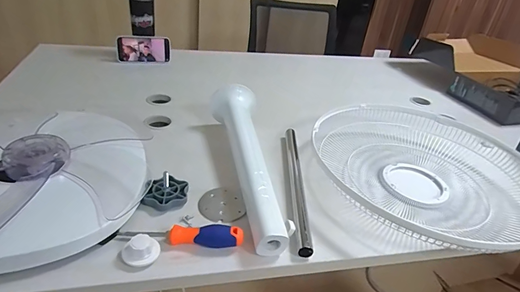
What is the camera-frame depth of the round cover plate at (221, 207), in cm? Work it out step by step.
Edge pixels: (197, 205), (244, 205)
True span parallel to the image plane ≈ 8.2 cm
Span in pixels = 244 - 197 = 47 px
Focal length ≈ 350 px
Depth = focal length * true span / span in pixels = 350 * 8.2 / 47 = 61.1 cm
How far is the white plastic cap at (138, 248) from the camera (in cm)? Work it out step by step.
Edge pixels: (120, 251), (160, 251)
True span parallel to the image plane ≈ 5.7 cm
Span in pixels = 160 - 120 = 40 px
Depth = focal length * true span / span in pixels = 350 * 5.7 / 40 = 49.9 cm
